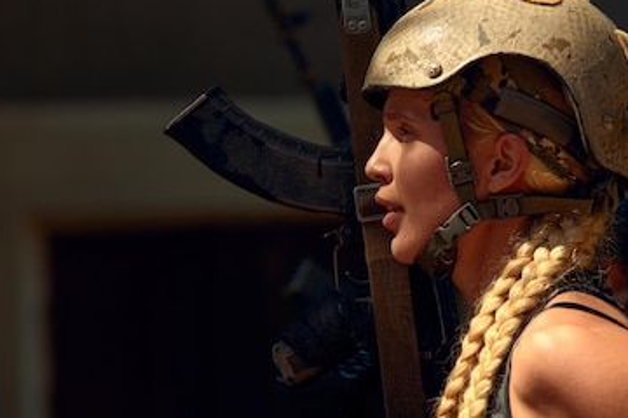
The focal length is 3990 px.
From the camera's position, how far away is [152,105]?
11.7 m

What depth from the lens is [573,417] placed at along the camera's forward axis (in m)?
4.51

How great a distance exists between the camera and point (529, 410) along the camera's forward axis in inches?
182

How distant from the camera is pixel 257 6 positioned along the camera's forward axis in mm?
11904

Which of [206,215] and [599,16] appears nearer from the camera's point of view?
[599,16]

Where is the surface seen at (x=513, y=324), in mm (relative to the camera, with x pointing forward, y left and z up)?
(4766, -239, -139)

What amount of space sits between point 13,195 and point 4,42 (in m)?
0.46

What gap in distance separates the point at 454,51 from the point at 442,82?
0.14ft

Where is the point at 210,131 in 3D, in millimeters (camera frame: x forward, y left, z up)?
(6243, 162, 121)

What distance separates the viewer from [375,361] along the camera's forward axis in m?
5.97

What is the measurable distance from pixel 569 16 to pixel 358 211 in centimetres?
78

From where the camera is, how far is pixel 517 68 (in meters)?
4.97

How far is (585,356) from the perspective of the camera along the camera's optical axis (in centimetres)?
453

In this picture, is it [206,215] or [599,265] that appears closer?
[599,265]

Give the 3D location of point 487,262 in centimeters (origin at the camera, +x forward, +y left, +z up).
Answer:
(508, -22, -7)

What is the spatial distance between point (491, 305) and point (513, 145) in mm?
219

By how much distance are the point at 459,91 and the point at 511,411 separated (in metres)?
0.49

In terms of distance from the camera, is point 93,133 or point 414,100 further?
point 93,133

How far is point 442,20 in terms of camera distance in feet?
16.5

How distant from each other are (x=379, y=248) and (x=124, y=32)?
620 cm

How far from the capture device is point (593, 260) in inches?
197
